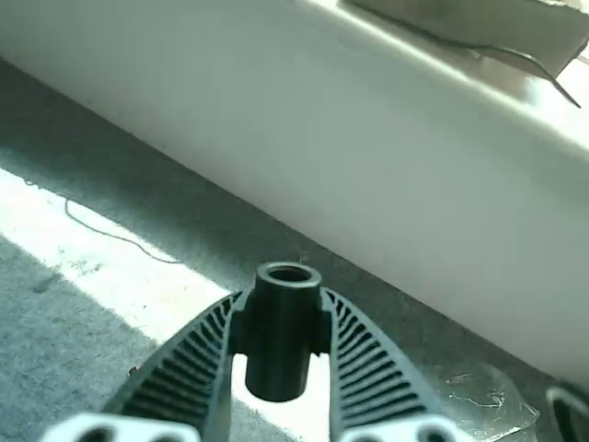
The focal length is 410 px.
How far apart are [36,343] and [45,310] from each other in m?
0.032

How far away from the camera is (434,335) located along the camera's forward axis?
0.493 meters

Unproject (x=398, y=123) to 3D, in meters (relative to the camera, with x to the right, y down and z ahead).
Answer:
(0.089, -0.093, 0.395)

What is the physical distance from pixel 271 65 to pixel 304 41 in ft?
0.150

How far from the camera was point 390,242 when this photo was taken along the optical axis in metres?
0.486

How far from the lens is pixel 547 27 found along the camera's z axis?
298mm

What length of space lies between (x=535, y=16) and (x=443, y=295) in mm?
311

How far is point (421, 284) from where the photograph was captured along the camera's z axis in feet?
1.651

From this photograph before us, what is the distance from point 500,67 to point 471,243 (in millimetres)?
178

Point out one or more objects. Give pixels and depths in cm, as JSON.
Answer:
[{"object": "black sleeve", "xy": [281, 331], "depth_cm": 11.7}]

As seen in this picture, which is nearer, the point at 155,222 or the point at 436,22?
the point at 436,22

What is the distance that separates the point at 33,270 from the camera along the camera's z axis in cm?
40.4

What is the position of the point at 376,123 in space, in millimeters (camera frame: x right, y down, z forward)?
(70, -95, 405)

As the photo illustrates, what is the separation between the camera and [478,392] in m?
0.449

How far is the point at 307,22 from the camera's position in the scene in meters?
0.345

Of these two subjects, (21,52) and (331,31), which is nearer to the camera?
(331,31)

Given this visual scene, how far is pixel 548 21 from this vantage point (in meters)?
0.296

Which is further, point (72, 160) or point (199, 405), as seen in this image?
point (72, 160)
